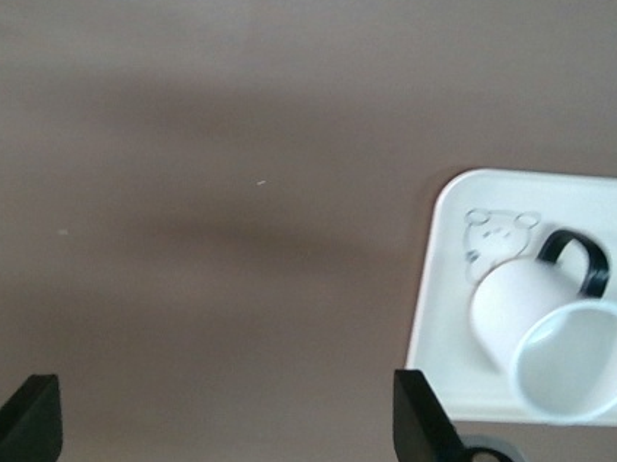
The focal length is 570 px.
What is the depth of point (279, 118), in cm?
41.1
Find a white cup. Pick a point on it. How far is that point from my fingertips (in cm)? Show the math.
Where the fingertips would meet: pixel (230, 384), depth ≈ 16.4 cm
White cup: pixel (571, 347), depth ≈ 44.0 cm
Ahead = object depth - fingertip depth = 44.0 - 16.4 = 27.6 cm
Right of the fingertips ≈ 25.0 cm
Down from the fingertips ≈ 7.6 cm
Total distance = sqrt(ahead^2 + right^2 + down^2) = sqrt(27.6^2 + 25.0^2 + 7.6^2) = 38.0 cm
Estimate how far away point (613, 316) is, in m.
0.38
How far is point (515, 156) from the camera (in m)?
0.43
